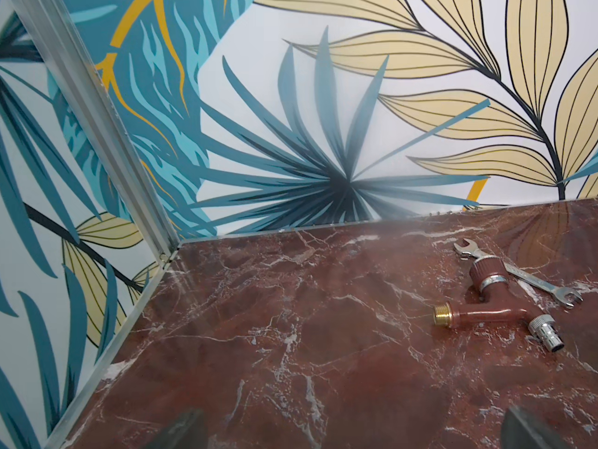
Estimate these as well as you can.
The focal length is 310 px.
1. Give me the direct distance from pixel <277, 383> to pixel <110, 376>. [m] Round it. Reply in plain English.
approx 0.18m
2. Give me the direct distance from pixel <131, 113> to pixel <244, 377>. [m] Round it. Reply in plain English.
approx 0.36m
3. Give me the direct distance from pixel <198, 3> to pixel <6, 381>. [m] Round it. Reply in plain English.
approx 0.41m
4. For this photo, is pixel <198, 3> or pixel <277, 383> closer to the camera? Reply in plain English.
Pretty sure it's pixel <277, 383>.
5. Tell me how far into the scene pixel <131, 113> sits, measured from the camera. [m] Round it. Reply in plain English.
0.47m.
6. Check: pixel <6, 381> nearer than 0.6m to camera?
yes
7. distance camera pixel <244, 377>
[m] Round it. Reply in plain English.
Estimated at 0.31m.
